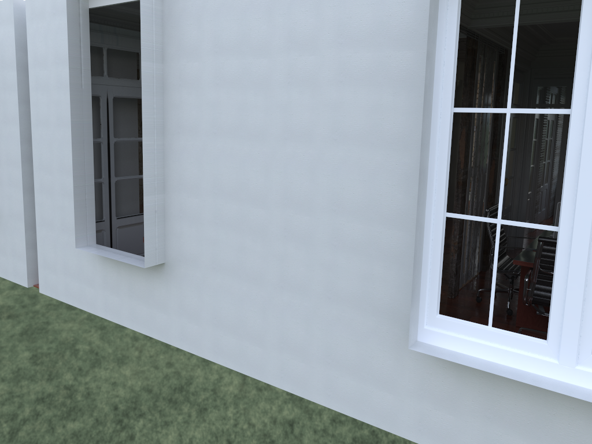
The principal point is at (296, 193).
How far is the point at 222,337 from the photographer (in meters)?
3.92

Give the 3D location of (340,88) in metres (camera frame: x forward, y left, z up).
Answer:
(3.11, -0.27, 0.63)

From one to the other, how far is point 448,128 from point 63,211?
3903 millimetres

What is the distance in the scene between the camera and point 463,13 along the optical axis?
4.59m

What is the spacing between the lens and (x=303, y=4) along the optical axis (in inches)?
126

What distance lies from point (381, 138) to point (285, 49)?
0.89 metres

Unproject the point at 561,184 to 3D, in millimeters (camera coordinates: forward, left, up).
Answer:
(7405, -3843, 125)

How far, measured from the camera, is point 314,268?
11.0 ft

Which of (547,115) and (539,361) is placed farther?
(547,115)

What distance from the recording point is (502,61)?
619 centimetres

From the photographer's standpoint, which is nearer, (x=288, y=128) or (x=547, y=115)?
(x=288, y=128)

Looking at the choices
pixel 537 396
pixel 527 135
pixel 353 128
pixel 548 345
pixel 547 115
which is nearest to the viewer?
pixel 548 345

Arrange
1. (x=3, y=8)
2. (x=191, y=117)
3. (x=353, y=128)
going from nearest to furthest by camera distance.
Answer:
(x=353, y=128), (x=191, y=117), (x=3, y=8)

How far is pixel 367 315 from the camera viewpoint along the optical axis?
3161 mm

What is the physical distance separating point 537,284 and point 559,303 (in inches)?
74.5

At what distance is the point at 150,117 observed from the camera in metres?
3.93

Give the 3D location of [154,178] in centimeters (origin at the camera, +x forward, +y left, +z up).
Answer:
(402, 112, 12)

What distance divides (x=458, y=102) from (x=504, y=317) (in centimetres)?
554

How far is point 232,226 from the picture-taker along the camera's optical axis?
3.73 m

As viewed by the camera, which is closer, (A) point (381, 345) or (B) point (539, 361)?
(B) point (539, 361)

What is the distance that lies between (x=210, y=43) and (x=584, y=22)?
7.81 ft

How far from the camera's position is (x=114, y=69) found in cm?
588

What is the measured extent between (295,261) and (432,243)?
3.36 feet
